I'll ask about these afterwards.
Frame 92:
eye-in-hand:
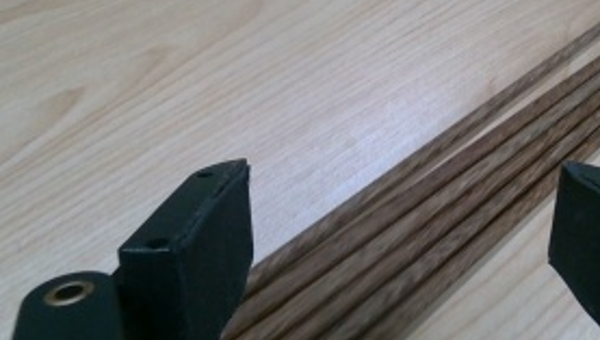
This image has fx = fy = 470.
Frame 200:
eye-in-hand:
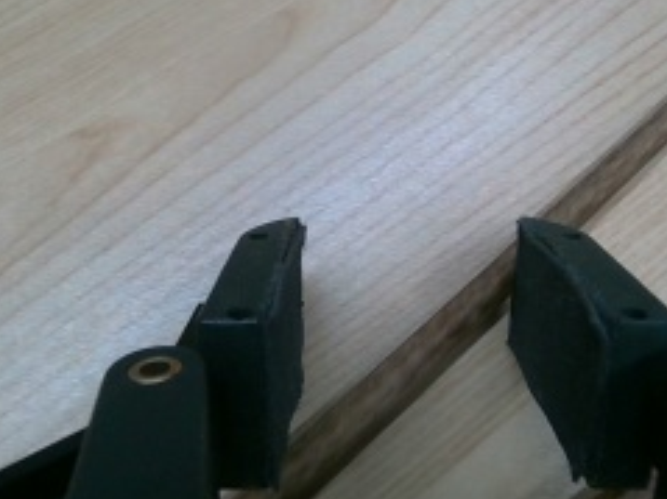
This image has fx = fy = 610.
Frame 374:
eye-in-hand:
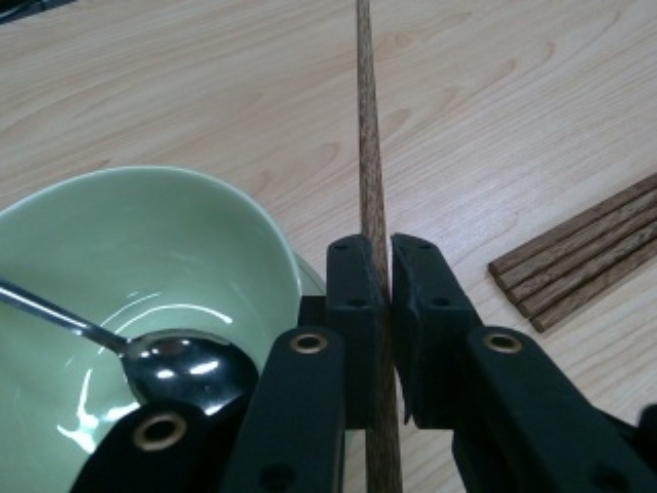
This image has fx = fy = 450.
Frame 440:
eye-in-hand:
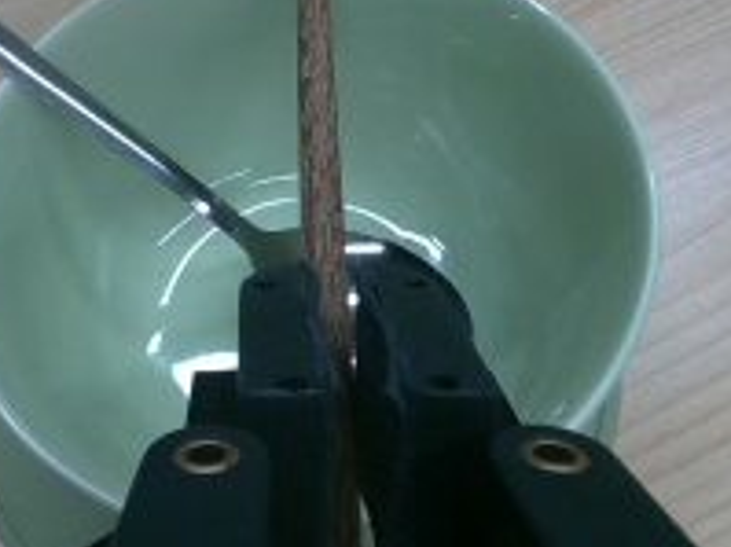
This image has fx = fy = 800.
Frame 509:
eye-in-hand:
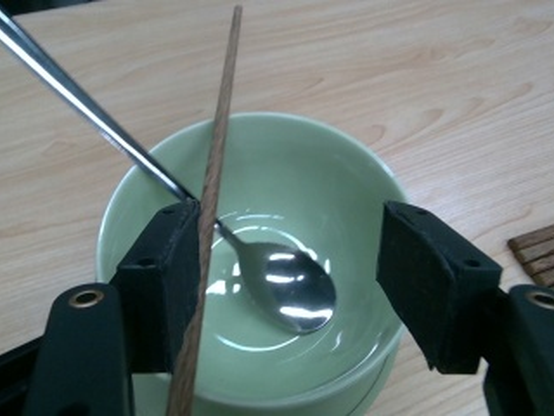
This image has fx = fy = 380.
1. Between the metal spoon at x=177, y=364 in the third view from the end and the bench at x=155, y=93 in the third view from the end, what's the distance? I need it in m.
Around 0.196 m, point to point.
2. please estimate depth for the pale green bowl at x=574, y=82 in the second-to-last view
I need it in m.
Around 0.153 m.
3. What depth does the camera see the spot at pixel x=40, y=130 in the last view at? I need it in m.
That's 0.251 m.
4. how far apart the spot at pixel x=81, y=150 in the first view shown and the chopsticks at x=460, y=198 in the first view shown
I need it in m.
It comes to 0.134 m.
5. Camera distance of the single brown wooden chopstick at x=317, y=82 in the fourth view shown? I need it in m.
That's 0.131 m.
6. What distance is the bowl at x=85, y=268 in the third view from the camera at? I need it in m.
It's about 0.169 m away.
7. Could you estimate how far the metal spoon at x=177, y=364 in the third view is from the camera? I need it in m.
The depth is 0.153 m.
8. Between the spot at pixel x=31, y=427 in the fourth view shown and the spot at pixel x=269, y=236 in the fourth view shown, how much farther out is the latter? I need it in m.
0.056 m more distance.
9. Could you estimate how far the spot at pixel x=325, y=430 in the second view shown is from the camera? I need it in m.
That's 0.104 m.
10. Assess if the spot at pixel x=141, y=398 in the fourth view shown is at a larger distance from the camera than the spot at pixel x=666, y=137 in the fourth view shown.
No
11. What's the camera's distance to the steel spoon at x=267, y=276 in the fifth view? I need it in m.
That's 0.165 m.
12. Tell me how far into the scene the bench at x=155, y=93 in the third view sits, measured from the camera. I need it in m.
The depth is 0.281 m.
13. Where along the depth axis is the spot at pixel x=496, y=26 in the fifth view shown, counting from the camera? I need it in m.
About 0.348 m.
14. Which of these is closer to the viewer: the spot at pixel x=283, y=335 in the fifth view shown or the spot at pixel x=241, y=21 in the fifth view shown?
It's the spot at pixel x=283, y=335 in the fifth view shown.
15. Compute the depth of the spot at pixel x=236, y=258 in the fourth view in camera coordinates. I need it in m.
About 0.197 m from the camera.
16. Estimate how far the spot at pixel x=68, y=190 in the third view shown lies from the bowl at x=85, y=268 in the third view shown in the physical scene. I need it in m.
It's about 0.032 m.
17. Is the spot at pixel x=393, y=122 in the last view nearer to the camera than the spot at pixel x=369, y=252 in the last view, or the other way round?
The spot at pixel x=369, y=252 in the last view, I think.
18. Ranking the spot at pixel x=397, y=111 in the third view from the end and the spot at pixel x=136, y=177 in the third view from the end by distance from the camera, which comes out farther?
The spot at pixel x=397, y=111 in the third view from the end, I'd say.
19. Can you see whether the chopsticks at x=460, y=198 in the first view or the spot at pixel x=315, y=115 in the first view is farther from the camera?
Looks like the spot at pixel x=315, y=115 in the first view.
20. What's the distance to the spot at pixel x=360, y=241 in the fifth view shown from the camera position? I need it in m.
The depth is 0.178 m.
